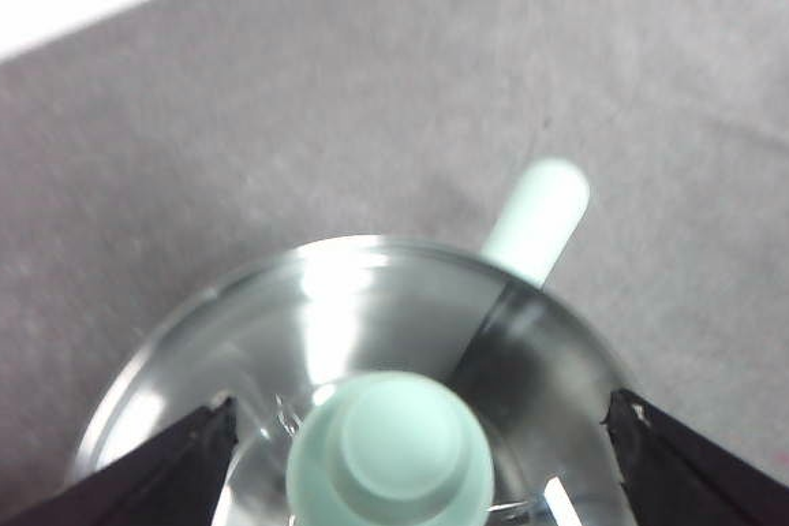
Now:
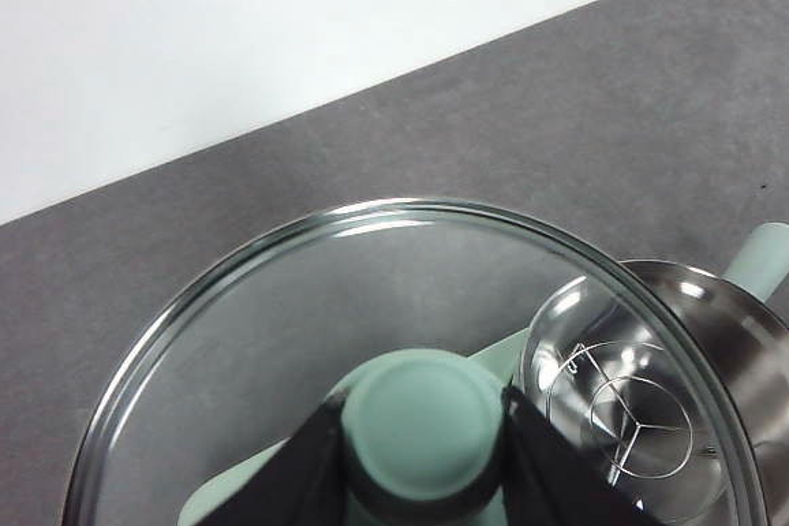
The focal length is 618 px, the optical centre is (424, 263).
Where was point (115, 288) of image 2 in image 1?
out of view
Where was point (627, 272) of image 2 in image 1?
moved
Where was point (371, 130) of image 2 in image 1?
[0, 119]
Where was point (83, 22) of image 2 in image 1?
out of view
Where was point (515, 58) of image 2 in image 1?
[217, 1]
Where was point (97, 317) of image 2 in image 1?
out of view
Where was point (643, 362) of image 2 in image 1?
hidden
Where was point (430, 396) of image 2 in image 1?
moved
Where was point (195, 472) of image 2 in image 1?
out of view
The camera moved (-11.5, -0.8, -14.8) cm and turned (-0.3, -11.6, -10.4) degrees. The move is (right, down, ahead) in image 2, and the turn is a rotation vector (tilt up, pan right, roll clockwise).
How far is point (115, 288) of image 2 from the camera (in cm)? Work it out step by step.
Same point in image 1: out of view, so can't triangulate
Estimated depth ≈ 49.9 cm
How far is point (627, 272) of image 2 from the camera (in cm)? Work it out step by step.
Same point in image 1: it moved, so can't triangulate
Estimated depth ≈ 17.0 cm
